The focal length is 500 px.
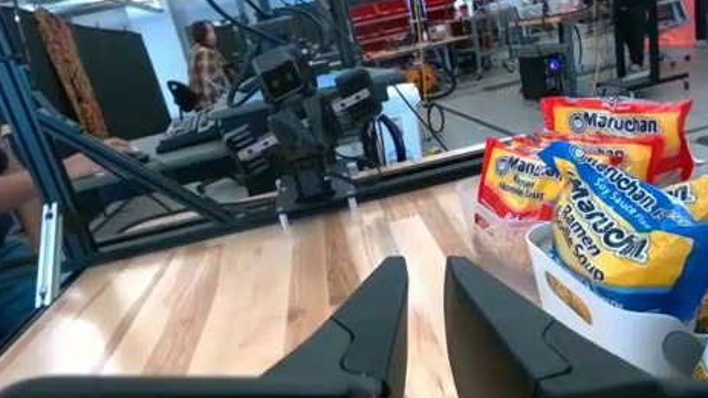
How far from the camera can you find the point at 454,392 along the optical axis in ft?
1.081

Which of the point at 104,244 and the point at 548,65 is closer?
the point at 104,244

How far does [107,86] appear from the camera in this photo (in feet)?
8.155

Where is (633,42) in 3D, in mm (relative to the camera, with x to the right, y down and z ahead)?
(2292, -1283, 3902)

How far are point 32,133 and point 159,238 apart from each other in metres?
0.216

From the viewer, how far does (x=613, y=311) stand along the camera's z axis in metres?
0.271

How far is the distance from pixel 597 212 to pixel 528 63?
13.340 feet

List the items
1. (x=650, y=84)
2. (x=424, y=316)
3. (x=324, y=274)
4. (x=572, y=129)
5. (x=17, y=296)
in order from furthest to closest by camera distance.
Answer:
(x=650, y=84)
(x=17, y=296)
(x=324, y=274)
(x=572, y=129)
(x=424, y=316)

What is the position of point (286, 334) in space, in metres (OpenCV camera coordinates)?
(-0.060, 0.122, 0.450)

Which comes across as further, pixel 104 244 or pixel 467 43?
pixel 467 43

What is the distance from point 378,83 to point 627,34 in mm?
4108

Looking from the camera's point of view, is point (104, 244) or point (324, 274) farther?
point (104, 244)

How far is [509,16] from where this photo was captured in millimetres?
4578

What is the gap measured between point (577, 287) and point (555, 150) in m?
0.097

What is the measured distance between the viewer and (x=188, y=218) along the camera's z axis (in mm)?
793

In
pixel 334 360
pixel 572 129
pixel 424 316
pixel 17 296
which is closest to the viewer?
pixel 334 360

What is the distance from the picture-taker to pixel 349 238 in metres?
0.614

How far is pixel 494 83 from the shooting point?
4587 mm

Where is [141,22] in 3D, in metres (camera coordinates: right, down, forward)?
(-1.891, -1.576, 4.443)

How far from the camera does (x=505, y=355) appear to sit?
6.5 centimetres

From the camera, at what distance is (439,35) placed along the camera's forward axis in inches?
184.41

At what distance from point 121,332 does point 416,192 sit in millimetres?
413

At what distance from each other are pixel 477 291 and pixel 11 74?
2.435 ft
